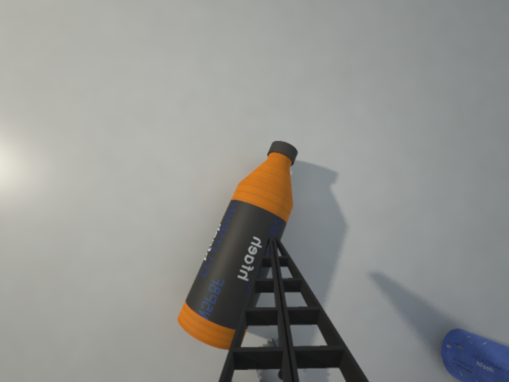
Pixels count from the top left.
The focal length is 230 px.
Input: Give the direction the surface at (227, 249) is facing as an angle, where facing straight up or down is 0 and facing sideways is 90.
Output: 32°
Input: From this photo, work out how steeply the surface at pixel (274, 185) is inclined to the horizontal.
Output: 25°
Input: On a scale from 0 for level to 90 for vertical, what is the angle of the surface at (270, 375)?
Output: 0°
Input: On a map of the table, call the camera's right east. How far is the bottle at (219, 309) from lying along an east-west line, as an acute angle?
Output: 67°
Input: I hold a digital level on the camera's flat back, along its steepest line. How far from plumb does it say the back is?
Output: 75°
